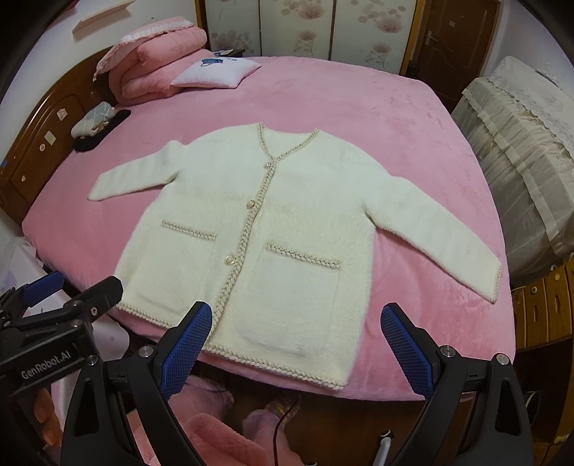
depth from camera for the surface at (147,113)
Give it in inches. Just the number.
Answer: 35.1
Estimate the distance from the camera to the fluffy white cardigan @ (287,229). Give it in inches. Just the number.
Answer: 21.3
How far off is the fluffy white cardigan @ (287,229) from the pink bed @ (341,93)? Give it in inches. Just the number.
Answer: 35.7
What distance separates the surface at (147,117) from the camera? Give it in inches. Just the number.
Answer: 34.0
